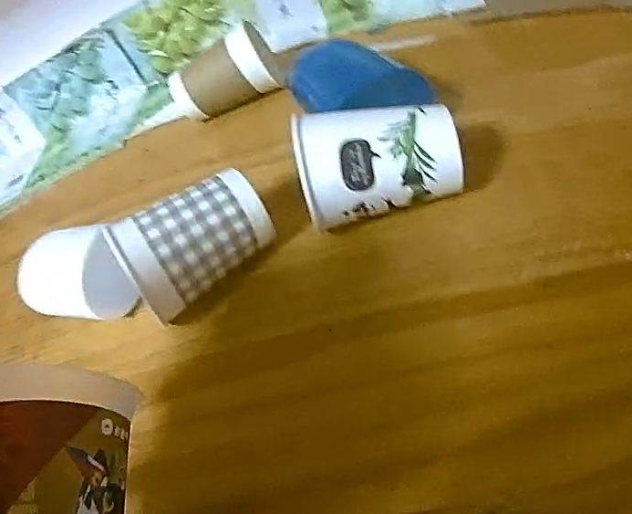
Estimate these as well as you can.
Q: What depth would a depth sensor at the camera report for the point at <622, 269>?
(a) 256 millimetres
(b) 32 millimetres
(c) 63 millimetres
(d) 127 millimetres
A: a
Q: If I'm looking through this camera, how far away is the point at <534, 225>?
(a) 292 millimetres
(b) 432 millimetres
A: a
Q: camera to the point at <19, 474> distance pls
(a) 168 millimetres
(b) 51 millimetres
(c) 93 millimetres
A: a
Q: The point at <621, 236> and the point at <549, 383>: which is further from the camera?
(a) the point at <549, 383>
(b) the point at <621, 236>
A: b
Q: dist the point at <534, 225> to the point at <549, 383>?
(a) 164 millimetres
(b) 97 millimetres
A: b
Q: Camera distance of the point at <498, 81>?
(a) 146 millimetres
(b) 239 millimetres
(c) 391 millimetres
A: c
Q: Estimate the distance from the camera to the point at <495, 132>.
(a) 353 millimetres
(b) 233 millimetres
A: a
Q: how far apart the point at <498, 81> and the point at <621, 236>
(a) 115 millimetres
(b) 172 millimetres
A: b
